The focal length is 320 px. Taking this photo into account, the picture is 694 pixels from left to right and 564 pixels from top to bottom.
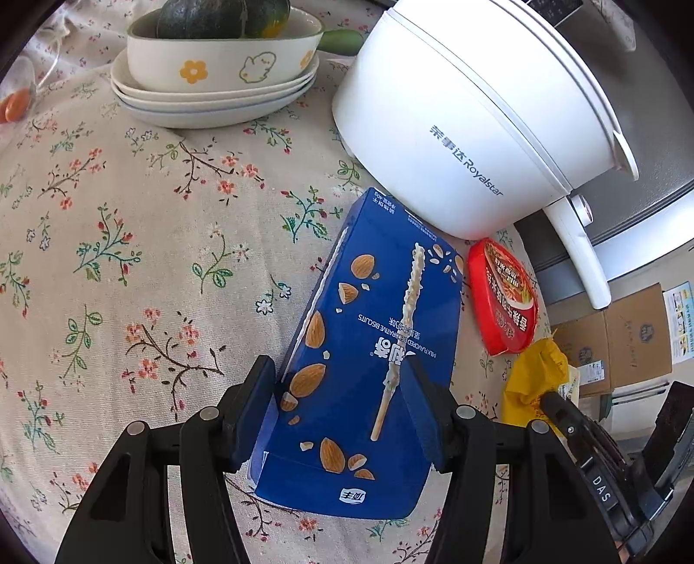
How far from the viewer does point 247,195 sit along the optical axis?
0.151 meters

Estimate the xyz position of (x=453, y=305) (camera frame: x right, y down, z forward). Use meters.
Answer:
(0.074, 0.007, 0.165)

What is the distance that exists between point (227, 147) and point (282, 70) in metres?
0.065

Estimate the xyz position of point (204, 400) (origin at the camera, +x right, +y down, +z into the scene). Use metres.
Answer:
(-0.065, 0.051, 0.112)

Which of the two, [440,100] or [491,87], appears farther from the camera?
[440,100]

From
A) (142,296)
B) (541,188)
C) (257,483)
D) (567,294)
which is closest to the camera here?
(257,483)

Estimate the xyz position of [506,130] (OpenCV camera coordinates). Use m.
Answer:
(0.093, -0.092, 0.109)

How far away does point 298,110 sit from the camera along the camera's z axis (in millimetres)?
192

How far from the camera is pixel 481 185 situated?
14.8 centimetres

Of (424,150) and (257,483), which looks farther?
(424,150)

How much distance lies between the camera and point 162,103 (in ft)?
0.347

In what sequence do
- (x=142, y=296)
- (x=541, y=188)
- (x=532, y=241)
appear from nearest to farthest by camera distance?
1. (x=142, y=296)
2. (x=541, y=188)
3. (x=532, y=241)

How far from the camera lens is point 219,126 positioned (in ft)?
0.508

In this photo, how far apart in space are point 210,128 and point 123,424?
0.192 meters

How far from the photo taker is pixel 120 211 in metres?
0.114

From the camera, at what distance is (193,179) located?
0.138m

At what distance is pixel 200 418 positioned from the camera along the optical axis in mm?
65

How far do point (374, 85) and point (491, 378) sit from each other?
0.805 feet

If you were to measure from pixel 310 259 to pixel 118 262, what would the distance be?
113 millimetres

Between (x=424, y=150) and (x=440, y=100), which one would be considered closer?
(x=440, y=100)

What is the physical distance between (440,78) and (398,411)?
17.7 centimetres

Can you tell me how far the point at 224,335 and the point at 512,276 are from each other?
0.271 m

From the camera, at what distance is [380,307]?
137 mm
